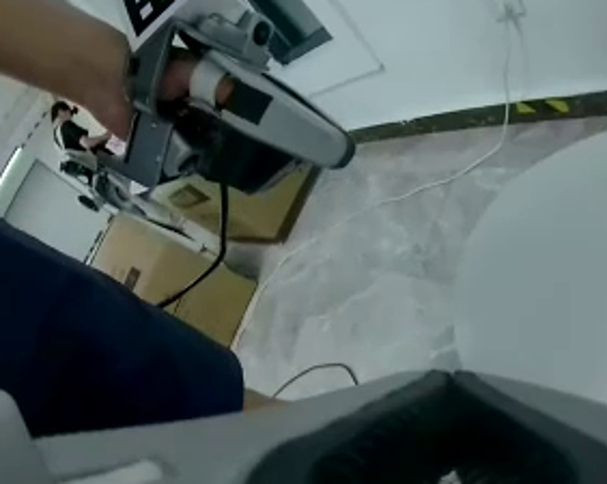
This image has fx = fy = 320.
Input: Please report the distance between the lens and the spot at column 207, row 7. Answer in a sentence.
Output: The estimated depth of the spot at column 207, row 7 from the camera is 182 mm.
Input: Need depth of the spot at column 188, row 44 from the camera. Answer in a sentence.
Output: Looking through the camera, the spot at column 188, row 44 is about 192 mm away.
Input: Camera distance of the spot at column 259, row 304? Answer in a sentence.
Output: The spot at column 259, row 304 appears at a camera distance of 1602 mm.
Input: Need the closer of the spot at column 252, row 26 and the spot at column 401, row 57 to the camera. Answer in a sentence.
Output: Between the spot at column 252, row 26 and the spot at column 401, row 57, the lens is nearest to the spot at column 252, row 26.
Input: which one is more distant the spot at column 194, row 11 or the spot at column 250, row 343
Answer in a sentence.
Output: Between the spot at column 250, row 343 and the spot at column 194, row 11, the one that lies farther from the camera is the spot at column 250, row 343.
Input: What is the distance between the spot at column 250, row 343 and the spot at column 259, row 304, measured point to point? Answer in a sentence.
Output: Taking depth into account, the spot at column 250, row 343 and the spot at column 259, row 304 are 180 mm apart.
